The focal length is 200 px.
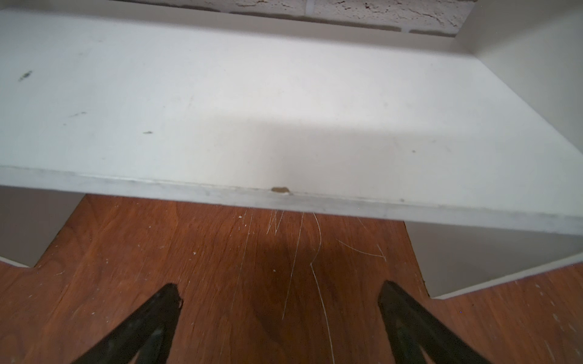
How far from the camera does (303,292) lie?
158 millimetres

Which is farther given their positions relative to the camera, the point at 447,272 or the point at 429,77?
the point at 447,272

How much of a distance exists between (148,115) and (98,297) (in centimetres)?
14.3

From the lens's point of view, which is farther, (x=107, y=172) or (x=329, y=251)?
(x=329, y=251)

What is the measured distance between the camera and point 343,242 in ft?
0.60

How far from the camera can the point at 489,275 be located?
0.404 ft

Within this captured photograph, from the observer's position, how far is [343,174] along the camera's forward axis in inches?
2.82

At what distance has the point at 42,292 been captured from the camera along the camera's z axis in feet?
0.47

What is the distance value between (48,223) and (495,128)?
0.30 metres

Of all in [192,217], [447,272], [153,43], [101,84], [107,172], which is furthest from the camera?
[192,217]

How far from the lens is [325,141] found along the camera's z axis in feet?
0.27

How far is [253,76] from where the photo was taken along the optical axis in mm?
104

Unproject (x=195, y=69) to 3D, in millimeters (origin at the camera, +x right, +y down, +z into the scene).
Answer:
(-44, -52, 104)

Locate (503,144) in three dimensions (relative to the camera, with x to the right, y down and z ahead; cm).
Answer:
(9.6, -1.4, 8.8)

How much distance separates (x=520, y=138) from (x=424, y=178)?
0.201 ft

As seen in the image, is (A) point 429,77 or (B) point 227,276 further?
(B) point 227,276

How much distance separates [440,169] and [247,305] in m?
0.14

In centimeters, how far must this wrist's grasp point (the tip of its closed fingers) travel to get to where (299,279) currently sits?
7.3

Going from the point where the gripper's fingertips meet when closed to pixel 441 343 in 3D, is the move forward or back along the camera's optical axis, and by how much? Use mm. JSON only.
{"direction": "back", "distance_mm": 34}

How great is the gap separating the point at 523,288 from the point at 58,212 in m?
0.39

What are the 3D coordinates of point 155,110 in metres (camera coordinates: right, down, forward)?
(-0.053, -0.026, 0.084)

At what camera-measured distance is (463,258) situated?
140mm

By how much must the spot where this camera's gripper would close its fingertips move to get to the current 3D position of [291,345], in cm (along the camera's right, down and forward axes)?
(0.5, 5.5, 4.3)

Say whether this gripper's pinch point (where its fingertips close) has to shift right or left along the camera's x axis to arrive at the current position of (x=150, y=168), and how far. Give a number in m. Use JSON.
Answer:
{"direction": "left", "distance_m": 0.044}

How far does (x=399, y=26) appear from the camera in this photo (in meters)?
0.35

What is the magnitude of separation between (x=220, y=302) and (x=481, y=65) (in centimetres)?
23.5

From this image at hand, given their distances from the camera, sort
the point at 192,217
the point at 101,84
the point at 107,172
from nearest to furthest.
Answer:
the point at 107,172, the point at 101,84, the point at 192,217
